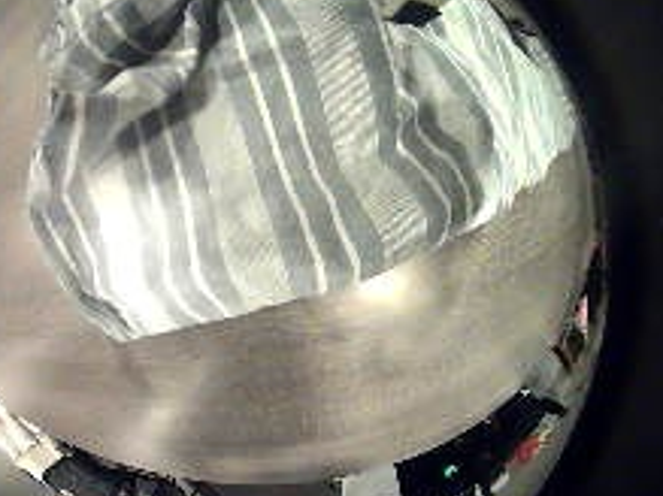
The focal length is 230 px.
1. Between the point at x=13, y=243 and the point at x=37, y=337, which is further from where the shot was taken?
the point at x=37, y=337
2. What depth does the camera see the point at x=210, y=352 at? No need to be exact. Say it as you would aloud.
twelve centimetres
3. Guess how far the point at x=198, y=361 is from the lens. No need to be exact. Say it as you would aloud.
twelve centimetres
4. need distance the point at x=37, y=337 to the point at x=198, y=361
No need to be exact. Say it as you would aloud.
eighteen centimetres
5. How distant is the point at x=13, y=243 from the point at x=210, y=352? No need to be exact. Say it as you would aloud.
nineteen centimetres
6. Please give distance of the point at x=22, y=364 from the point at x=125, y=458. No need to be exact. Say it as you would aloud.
twenty centimetres
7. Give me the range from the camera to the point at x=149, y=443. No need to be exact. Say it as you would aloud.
fourteen centimetres
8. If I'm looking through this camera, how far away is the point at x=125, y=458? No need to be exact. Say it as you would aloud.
fourteen centimetres
